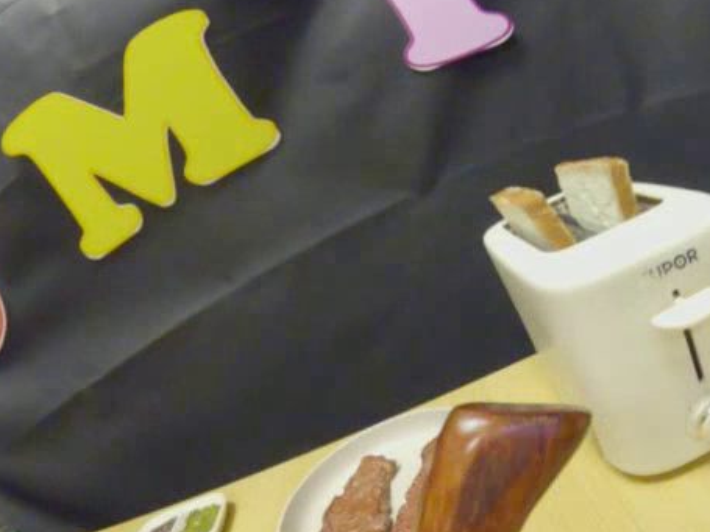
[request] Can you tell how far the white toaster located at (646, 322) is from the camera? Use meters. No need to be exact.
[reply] That's 0.21 m.
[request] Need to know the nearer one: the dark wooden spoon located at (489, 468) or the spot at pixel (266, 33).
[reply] The nearer one is the dark wooden spoon located at (489, 468).
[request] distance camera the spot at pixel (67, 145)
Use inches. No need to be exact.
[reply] Looks like 26 in.
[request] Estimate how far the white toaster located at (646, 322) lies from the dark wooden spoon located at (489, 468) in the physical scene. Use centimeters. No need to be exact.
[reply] Close to 17 cm.
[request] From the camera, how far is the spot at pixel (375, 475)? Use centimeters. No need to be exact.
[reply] It's 39 cm away.
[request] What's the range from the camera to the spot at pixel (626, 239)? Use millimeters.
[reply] I'd say 222 mm.
